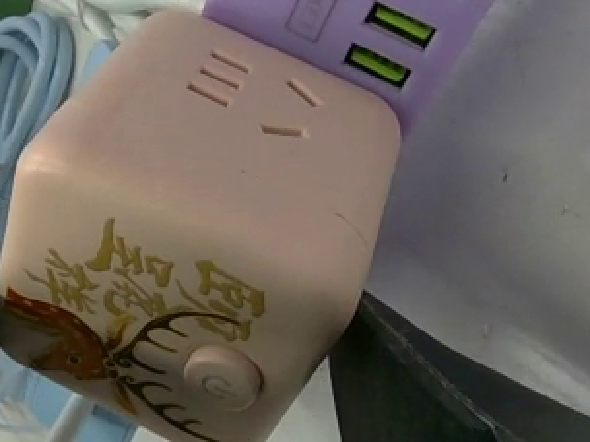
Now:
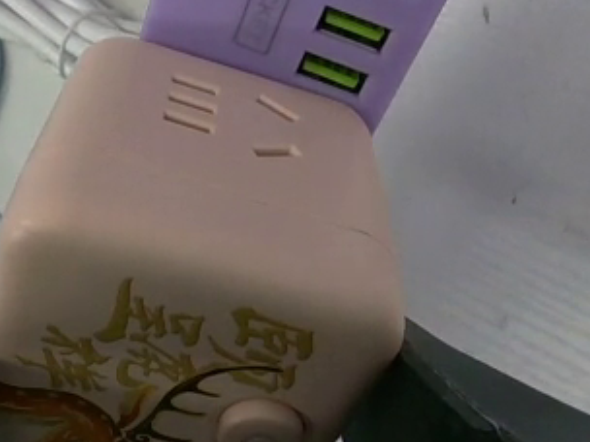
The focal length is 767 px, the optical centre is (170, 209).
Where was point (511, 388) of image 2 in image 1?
on the gripper
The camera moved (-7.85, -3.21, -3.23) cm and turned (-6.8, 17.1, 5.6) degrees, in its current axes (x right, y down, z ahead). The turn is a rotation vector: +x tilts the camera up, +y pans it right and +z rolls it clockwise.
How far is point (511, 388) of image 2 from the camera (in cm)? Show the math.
In image 1: it moves with the camera, so can't triangulate
Depth ≈ 9.3 cm
